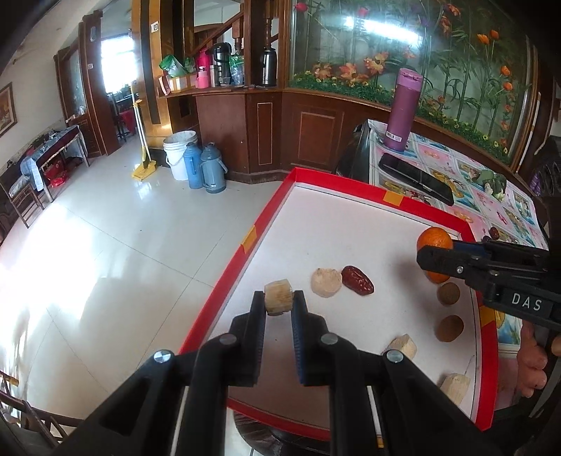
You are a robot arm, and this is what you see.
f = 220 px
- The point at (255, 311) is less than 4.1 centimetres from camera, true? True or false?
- false
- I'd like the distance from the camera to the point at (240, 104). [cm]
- 115.8 centimetres, roughly.
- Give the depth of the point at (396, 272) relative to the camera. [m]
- The camera is 0.190 metres from the point at (396, 272).
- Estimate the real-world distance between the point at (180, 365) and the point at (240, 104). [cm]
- It's about 144.4 centimetres.
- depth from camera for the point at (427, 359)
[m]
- That's 0.128 metres.
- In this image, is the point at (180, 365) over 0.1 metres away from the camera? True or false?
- false
